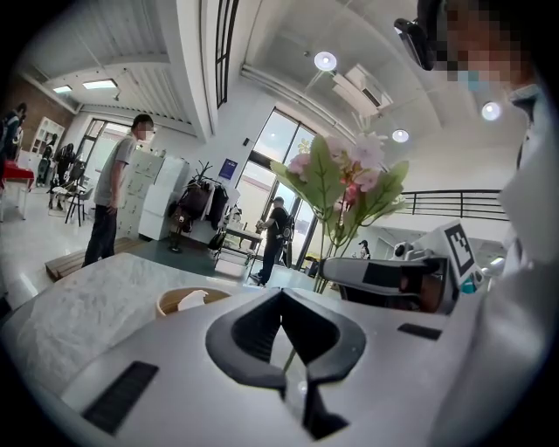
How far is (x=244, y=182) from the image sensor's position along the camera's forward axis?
3.31 metres

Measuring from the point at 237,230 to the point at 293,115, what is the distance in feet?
13.02

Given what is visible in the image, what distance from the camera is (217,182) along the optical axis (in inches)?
105.55

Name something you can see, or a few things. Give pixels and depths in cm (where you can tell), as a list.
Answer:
- thin green stalk (287,358)
- vase (175,306): 23.9 cm
- glass doors (262,175)
- bystander (113,196)

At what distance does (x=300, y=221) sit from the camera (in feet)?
13.19

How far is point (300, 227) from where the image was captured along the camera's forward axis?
403.7 centimetres

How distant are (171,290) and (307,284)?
328.9 centimetres

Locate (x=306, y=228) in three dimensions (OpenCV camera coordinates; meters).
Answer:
(0.839, 0.186, 4.116)

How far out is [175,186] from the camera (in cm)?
218.9

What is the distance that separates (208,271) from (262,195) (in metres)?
2.30

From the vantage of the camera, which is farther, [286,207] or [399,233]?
[399,233]

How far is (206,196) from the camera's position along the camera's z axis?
223.0cm

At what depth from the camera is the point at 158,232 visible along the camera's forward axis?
204.1 cm

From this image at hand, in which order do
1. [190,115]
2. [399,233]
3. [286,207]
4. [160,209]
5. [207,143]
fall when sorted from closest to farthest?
[190,115] < [160,209] < [207,143] < [286,207] < [399,233]

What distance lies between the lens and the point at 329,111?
326.2cm

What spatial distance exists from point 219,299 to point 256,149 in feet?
12.24

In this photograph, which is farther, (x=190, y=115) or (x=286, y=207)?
(x=286, y=207)

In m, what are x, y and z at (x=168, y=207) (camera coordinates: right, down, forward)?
(-2.174, -0.295, 2.115)
